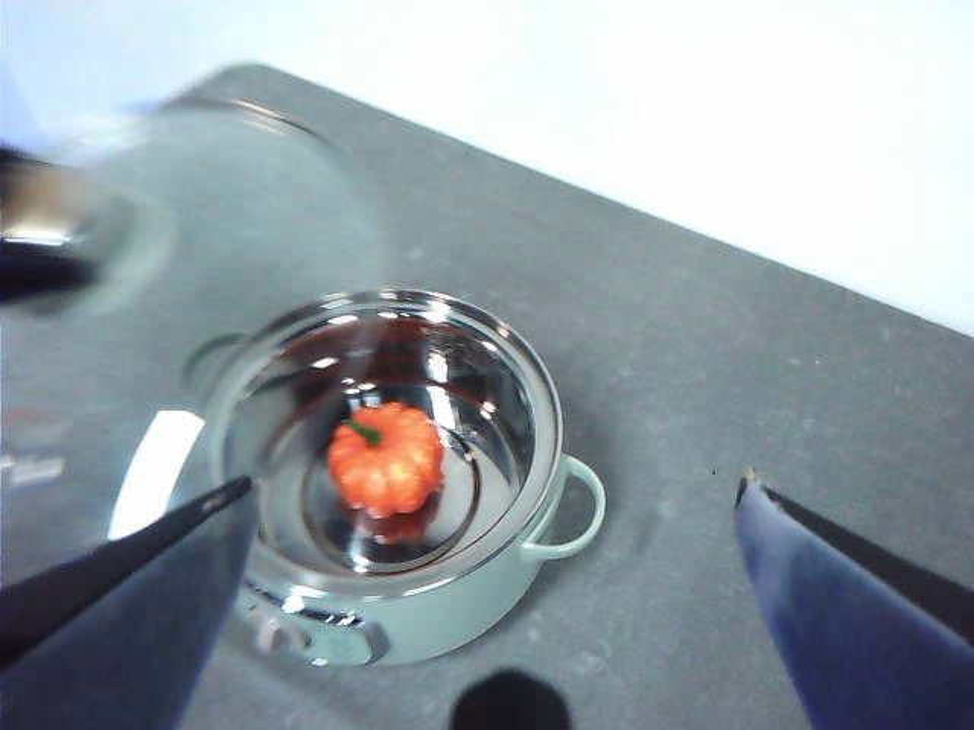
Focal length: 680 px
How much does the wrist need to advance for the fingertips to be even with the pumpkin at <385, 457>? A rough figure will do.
Close to 29 centimetres.
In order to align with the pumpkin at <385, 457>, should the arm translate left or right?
For the pumpkin at <385, 457>, it's left.
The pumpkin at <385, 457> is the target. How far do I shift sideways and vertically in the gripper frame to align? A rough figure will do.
Go 8 centimetres to the left and 15 centimetres down.
